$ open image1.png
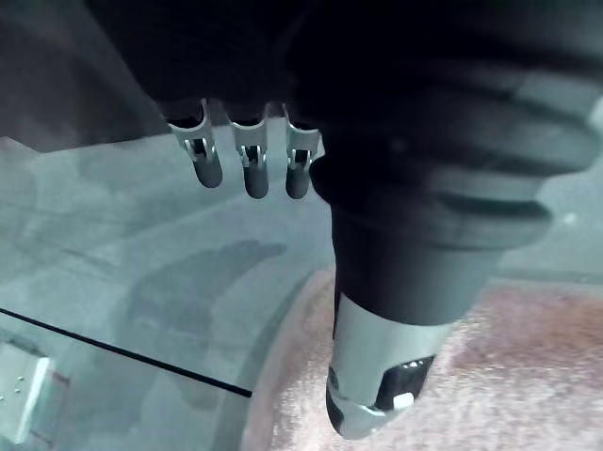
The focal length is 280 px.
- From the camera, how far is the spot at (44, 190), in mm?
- 367 mm
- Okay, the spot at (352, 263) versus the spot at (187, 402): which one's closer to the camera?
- The spot at (352, 263)
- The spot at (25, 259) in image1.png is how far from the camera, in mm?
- 341 mm
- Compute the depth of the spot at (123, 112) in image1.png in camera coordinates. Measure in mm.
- 295 mm
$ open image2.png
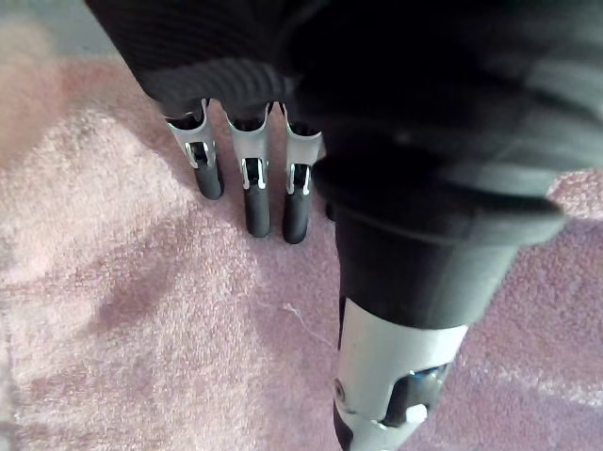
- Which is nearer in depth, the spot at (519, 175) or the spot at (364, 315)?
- The spot at (519, 175)
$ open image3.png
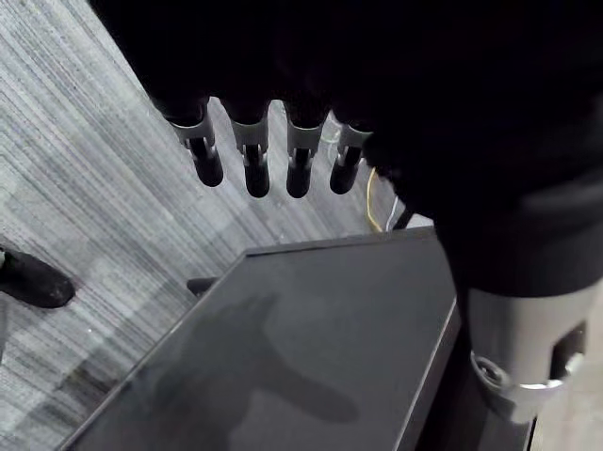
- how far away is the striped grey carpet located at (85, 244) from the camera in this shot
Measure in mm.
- 539 mm
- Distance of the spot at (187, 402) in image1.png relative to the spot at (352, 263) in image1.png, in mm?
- 204 mm
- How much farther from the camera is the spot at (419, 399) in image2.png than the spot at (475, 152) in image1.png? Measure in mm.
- 34 mm
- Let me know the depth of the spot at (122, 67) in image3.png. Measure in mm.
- 582 mm
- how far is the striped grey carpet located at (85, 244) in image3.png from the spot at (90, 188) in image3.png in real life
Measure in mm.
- 109 mm
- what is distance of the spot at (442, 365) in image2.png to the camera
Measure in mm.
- 68 mm
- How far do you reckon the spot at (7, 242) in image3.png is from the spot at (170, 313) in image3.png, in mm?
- 303 mm
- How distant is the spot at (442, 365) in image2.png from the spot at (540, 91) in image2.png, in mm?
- 59 mm
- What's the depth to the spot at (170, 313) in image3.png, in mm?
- 630 mm
